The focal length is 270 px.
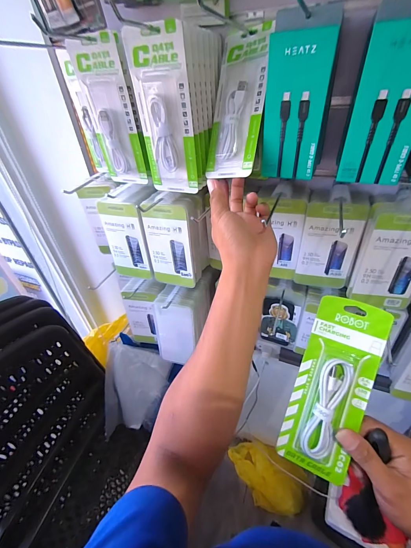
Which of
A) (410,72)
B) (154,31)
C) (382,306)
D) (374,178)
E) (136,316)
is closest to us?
(410,72)

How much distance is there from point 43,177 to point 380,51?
0.783 m

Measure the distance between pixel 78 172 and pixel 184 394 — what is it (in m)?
0.743

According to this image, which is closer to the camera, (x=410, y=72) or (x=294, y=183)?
(x=410, y=72)

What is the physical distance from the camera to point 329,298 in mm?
330

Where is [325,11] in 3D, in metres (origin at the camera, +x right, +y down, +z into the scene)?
(0.124, -0.272, 0.276)

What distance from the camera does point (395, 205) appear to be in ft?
1.238

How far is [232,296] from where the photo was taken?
313 mm

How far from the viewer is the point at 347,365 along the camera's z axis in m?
0.308

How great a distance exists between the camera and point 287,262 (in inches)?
20.05

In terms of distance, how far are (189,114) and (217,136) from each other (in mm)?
56

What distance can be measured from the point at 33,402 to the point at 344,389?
778 mm

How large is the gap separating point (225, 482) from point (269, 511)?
21.9 cm

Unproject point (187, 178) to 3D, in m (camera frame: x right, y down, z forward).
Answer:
(-0.027, -0.144, 0.404)

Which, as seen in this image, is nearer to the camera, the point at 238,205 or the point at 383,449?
the point at 383,449

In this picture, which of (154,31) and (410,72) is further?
(154,31)

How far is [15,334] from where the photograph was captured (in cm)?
68.9

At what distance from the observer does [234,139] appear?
36.7cm

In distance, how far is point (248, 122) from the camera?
0.358 metres

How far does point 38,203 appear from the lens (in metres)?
0.755

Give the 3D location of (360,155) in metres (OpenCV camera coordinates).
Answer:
(0.191, -0.145, 0.328)

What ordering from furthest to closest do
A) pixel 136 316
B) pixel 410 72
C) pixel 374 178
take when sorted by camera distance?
pixel 136 316
pixel 374 178
pixel 410 72

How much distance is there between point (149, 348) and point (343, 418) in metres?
0.619
